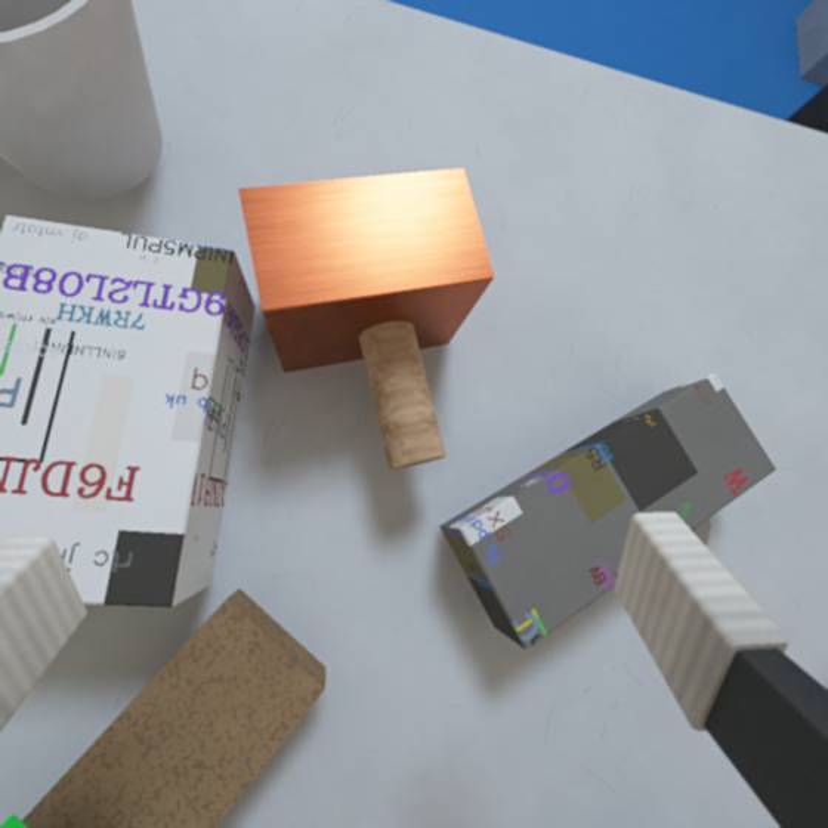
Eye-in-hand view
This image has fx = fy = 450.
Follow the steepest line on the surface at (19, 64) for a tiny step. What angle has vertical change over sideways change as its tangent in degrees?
about 81 degrees

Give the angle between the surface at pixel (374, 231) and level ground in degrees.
about 0 degrees

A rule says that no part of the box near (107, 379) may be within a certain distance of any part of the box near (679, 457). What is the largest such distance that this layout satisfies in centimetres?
about 8.7 cm

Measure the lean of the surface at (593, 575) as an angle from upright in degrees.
about 90 degrees

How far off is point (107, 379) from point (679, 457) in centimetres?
about 20.7 cm

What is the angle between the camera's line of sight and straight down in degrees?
about 16 degrees

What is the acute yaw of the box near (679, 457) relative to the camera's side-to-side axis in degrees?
about 29 degrees

